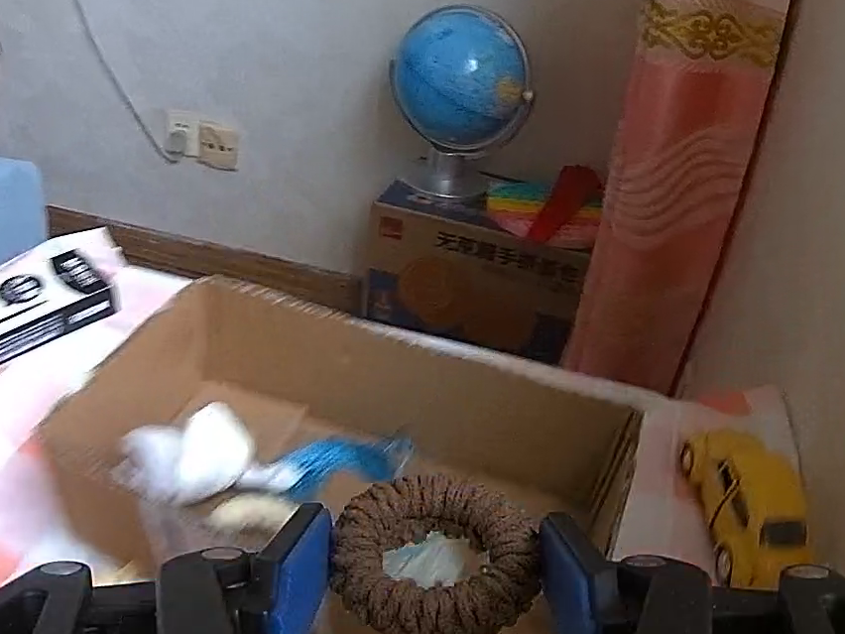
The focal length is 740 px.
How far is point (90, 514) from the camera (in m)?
0.278
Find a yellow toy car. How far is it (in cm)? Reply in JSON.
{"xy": [751, 495], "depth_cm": 33.2}
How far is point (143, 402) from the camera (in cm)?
33.6
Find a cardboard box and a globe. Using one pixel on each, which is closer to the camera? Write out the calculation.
Cardboard box: pixel (448, 271), depth ~ 107.8 cm
Globe: pixel (459, 69), depth ~ 96.0 cm
Depths: 96.0 < 107.8
Closer to the camera: globe
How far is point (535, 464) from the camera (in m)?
0.353
